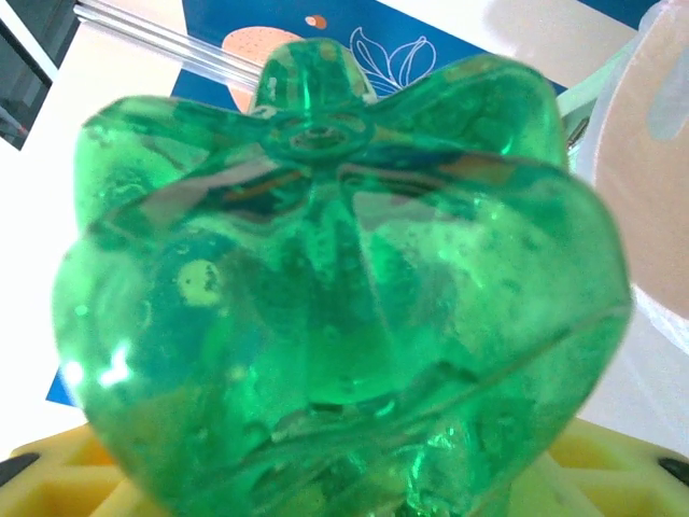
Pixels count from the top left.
- 3D distance between the spot at (670, 364) and the spot at (674, 269): 328 mm
- the spot at (384, 25) to the spot at (26, 415) dist: 850 mm
- distance from camera to the spot at (384, 25): 613 mm
- camera depth of the spot at (108, 88): 742 mm
